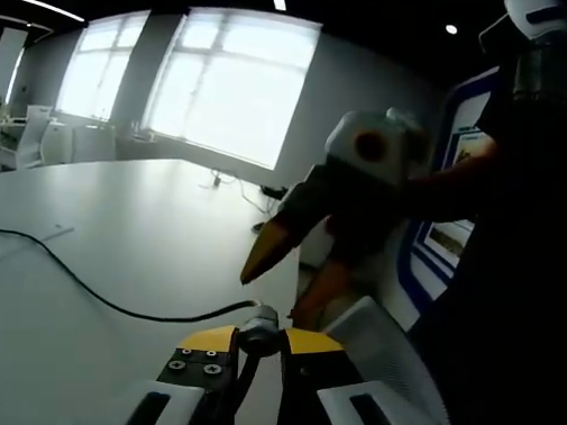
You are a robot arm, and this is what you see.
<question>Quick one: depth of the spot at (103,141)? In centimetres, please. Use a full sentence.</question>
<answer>The camera sees the spot at (103,141) at a depth of 146.0 centimetres.</answer>
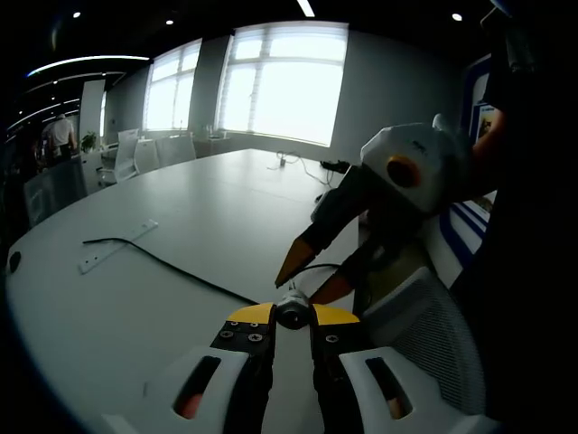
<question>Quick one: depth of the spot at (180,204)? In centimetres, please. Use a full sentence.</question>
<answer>The camera sees the spot at (180,204) at a depth of 62.2 centimetres.</answer>
